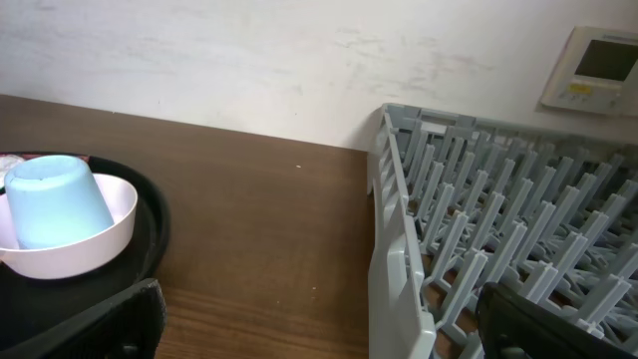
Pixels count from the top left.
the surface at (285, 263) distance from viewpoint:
34.2 cm
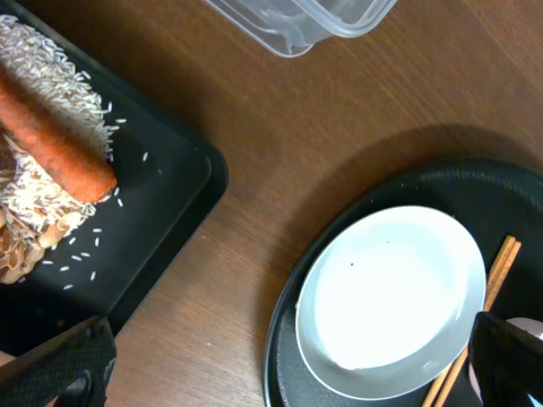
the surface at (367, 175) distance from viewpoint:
31.2 cm
